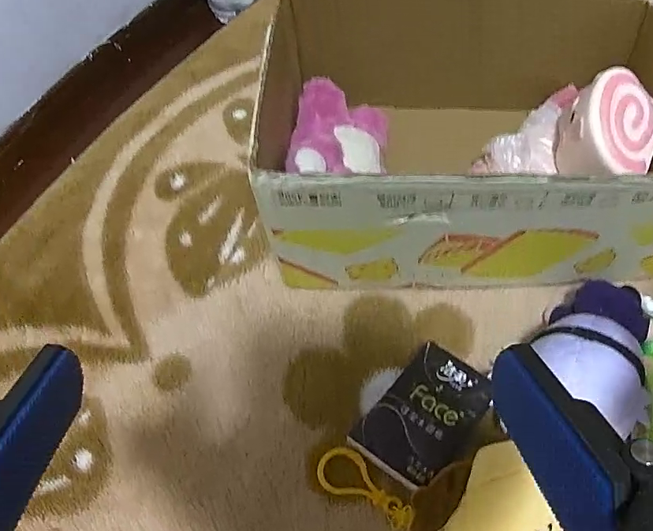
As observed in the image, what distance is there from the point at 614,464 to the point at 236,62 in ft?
1.362

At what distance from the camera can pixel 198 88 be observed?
15.20 inches

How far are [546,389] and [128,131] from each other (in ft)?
1.226

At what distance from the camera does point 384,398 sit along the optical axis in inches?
8.98

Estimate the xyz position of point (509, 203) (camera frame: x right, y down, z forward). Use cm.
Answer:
(7.6, -2.4, 19.0)

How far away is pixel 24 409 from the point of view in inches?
3.00

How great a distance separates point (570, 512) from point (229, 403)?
19.7 cm

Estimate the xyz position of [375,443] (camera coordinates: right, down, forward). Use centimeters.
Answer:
(2.4, 8.3, 21.7)

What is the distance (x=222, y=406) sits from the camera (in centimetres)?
24.3

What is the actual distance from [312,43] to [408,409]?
221 mm

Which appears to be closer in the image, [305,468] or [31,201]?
[305,468]

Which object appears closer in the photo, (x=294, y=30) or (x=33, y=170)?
(x=294, y=30)

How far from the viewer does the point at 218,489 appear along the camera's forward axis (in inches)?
8.71

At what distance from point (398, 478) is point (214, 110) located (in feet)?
0.988

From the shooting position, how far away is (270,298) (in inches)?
10.85

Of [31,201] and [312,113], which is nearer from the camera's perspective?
[312,113]

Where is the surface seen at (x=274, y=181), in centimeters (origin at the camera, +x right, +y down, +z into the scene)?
(-2.0, -3.2, 18.3)

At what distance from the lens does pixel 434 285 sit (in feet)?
0.880

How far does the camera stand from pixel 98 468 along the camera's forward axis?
8.90 inches

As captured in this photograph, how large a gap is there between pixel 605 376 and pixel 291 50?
24.9 cm

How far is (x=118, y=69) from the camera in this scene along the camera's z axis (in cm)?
109.3

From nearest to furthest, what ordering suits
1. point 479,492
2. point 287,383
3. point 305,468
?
1. point 479,492
2. point 305,468
3. point 287,383

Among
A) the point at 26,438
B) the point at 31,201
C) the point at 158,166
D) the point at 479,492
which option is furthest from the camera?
the point at 31,201
